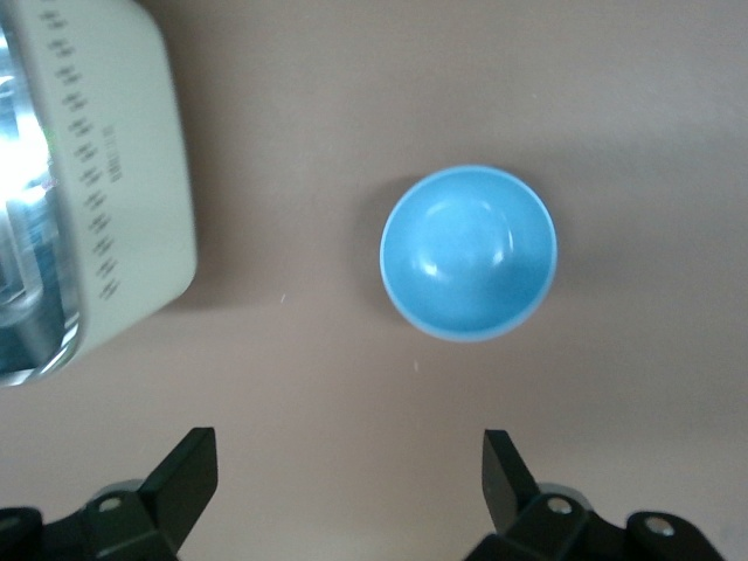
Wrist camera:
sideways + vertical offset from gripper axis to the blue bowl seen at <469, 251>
It's 8.7 centimeters to the right and 7.1 centimeters up in the gripper's frame.

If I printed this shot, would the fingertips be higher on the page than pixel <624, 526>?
Yes.

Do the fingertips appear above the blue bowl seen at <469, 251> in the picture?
No.

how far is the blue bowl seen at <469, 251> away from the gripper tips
25.3 centimeters in a straight line.

